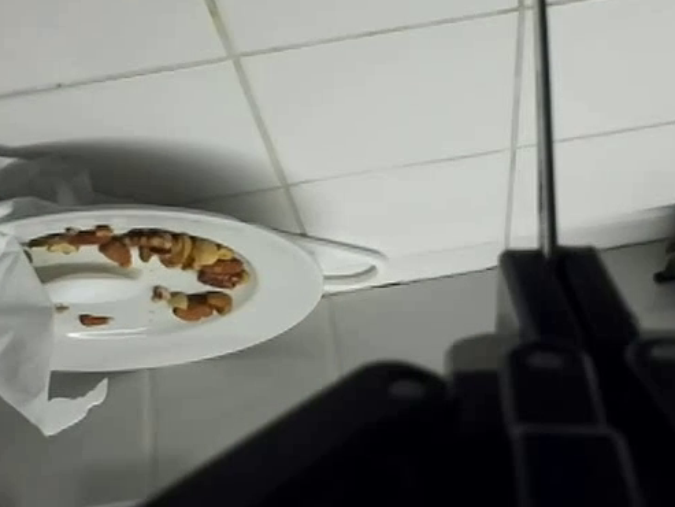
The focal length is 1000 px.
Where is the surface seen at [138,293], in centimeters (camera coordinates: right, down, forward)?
(-10.5, 2.1, 53.8)

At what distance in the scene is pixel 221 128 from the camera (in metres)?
0.44

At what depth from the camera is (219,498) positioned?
102mm

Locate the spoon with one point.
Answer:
(542,87)

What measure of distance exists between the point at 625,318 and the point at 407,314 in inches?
19.10

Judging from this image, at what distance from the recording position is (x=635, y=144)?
49.0 centimetres

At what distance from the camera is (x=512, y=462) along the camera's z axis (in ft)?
0.33

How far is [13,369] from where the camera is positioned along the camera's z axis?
0.44 m

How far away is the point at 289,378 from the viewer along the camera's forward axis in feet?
2.04

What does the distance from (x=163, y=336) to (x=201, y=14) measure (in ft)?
0.90

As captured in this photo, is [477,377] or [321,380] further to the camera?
[321,380]

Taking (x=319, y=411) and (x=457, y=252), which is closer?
(x=319, y=411)

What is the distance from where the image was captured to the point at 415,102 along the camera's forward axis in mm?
432

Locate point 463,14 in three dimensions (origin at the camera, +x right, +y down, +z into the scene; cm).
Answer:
(4.8, -9.1, 37.6)

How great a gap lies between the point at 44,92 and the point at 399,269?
0.27 meters

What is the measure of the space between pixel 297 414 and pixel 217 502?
19 millimetres

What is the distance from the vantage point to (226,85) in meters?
0.41

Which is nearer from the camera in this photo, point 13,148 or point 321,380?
point 13,148
